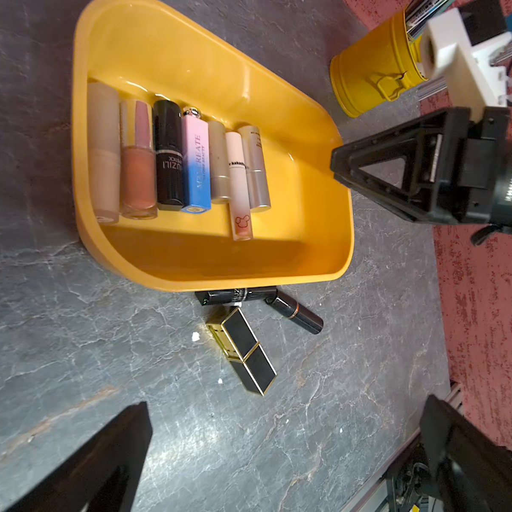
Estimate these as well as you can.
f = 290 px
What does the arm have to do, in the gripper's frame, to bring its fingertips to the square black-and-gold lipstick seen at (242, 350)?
Left: 3.6 centimeters, down: 8.7 centimeters and forward: 11.8 centimeters
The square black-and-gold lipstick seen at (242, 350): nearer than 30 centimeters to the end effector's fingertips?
Yes
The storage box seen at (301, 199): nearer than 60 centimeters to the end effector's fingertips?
Yes
